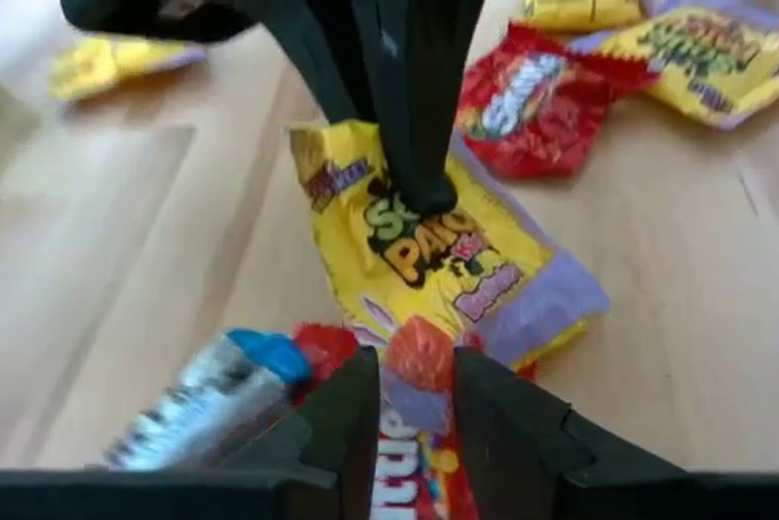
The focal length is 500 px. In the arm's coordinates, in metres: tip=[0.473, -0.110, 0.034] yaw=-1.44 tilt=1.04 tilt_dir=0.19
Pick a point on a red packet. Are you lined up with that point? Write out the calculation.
Red packet: at (416, 361)
Spot straight below the gripper: (416, 367)
Gap right in the image ≈ 0.000 m
Gap up in the image ≈ 0.001 m
Image right, in the arm's axes = (cos(yaw), sin(yaw)) = (cos(-1.44), sin(-1.44)) = (0.130, -0.991)
Image up, in the arm's axes = (-sin(yaw), cos(yaw)) = (0.991, 0.130)
Move = gap right × image right + gap up × image up = 0.000 × (0.130, -0.991) + 0.001 × (0.991, 0.130) = (0.001, 0.000) m
New position = tip + move = (0.473, -0.110) + (0.001, 0.000) = (0.474, -0.110) m
Distance to move = √(0.001² + 0.000²) = 0.001 m
Lined up (within 0.02 m)? 0.001 < 0.02, so yes
